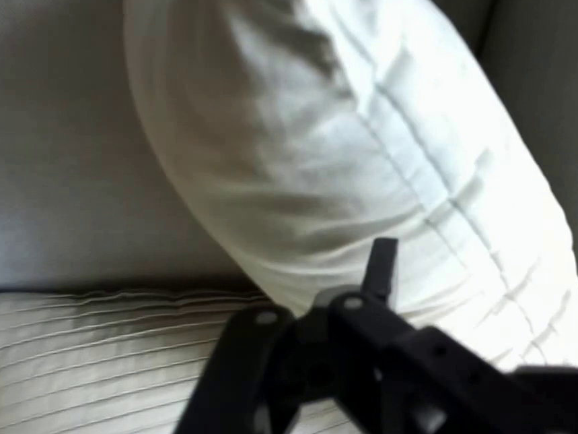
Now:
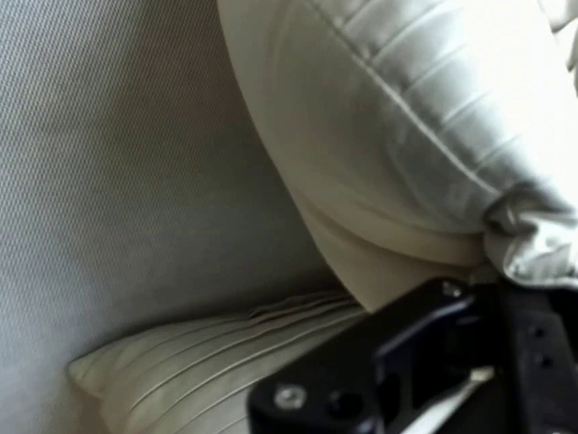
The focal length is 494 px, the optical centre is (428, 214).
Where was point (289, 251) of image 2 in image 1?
[128, 256]
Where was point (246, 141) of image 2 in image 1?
[105, 176]
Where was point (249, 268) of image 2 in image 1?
[90, 263]
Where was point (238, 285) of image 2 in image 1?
[77, 273]
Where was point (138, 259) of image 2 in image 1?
out of view
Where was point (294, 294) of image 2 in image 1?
[127, 286]
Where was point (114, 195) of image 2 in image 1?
out of view
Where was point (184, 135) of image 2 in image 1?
[49, 166]
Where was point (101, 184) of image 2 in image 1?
out of view
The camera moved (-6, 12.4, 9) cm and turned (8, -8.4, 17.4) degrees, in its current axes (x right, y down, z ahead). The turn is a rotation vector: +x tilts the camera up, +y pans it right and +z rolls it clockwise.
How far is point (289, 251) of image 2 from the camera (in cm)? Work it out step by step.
Same point in image 1: (128, 256)
Lens distortion: small
Corrected for the turn = (128, 256) rotated by (-8, 8.4, -17.4) degrees = (246, 395)
Disparity in y = 395 - 251 = 144 px
Pixels from centre = 395 - 214 = 181 px
Depth = (focal length * move down - pixels from centre * move ahead) / disparity = (494 * 12.4 - 181 * 9) / 144 = (6125.6 - 1629) / 144 = 4496.6 / 144 = 31.2 cm
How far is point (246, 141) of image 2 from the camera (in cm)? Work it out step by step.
Same point in image 1: (105, 176)
Lens distortion: small
Corrected for the turn = (105, 176) rotated by (-8, 8.4, -17.4) degrees = (209, 326)
Disparity in y = 326 - 141 = 185 px
Pixels from centre = 326 - 214 = 112 px
Depth = (focal length * move down - pixels from centre * move ahead) / disparity = (494 * 12.4 - 112 * 9) / 185 = (6125.6 - 1008) / 185 = 5117.6 / 185 = 27.7 cm
